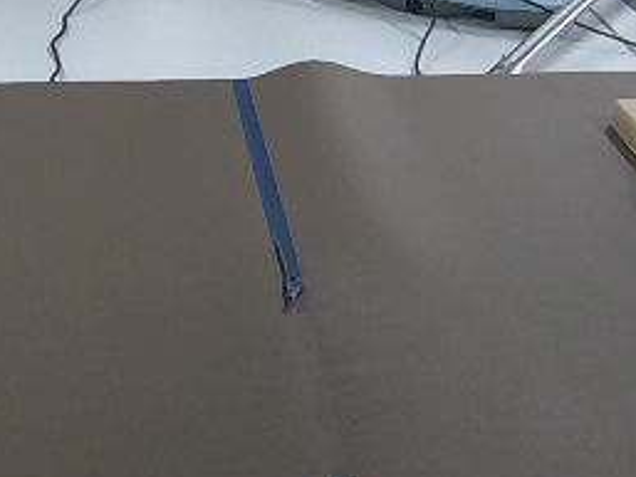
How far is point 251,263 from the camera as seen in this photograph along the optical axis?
54.2 centimetres

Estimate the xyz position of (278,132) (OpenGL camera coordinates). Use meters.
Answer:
(-0.023, 0.061, -0.660)

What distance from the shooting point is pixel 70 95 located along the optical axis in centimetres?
68.9

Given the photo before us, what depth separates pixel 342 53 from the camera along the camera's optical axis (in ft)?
3.402

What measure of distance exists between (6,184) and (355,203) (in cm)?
18.2

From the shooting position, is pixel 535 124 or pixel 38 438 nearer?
pixel 38 438

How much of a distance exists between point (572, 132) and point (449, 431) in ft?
0.938

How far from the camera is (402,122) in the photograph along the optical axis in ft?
2.234

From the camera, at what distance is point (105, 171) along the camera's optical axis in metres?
0.610

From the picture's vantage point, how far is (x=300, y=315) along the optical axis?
0.508 metres

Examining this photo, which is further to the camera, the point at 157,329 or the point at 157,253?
the point at 157,253

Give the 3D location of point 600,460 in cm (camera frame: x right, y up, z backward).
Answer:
(10.5, -8.3, -44.1)

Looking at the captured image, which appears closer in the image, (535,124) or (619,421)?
(619,421)

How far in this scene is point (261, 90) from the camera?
27.77 inches

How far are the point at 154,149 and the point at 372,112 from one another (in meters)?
0.137

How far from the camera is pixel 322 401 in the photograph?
0.460 meters

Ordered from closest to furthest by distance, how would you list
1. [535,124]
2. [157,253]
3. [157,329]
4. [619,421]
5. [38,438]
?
[38,438]
[619,421]
[157,329]
[157,253]
[535,124]

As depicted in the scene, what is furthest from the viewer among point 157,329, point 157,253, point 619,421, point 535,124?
point 535,124

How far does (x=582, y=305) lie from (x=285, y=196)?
16.1 centimetres

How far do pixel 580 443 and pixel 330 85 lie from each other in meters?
0.334

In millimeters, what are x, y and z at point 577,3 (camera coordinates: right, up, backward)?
(238, 216, -1058)

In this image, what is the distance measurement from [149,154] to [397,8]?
565 millimetres

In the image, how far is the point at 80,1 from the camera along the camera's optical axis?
1.117m
